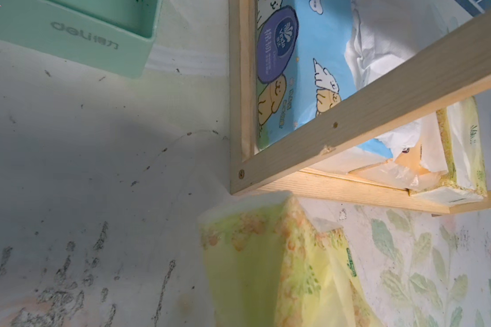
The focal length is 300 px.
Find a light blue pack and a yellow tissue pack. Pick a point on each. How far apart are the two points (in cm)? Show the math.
Light blue pack: at (304, 15), depth ≈ 20.3 cm
Yellow tissue pack: at (292, 310), depth ≈ 8.9 cm
Gap in the image plane ≈ 14.7 cm
Depth gap = 20.3 − 8.9 = 11.4 cm
Distance = √(gap in the image plane² + depth gap²) = √(14.7² + 11.4²) = 18.6 cm
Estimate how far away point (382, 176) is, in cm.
27.7
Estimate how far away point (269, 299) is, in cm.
9.2
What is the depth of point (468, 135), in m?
0.330
